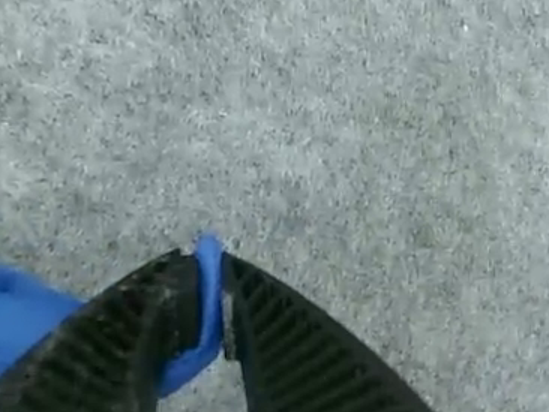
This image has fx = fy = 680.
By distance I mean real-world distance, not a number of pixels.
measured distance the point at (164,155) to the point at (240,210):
2.6 centimetres.
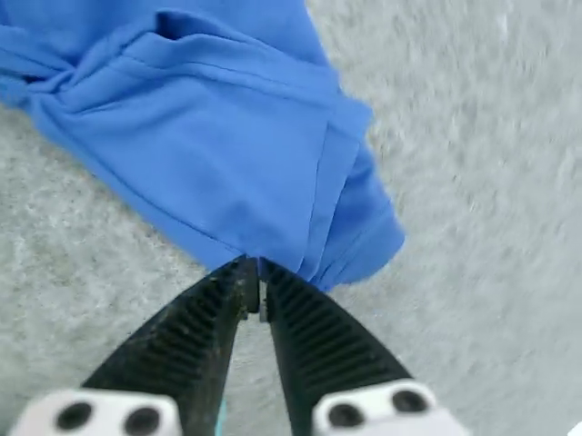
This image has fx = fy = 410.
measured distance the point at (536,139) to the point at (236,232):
23.8 centimetres.
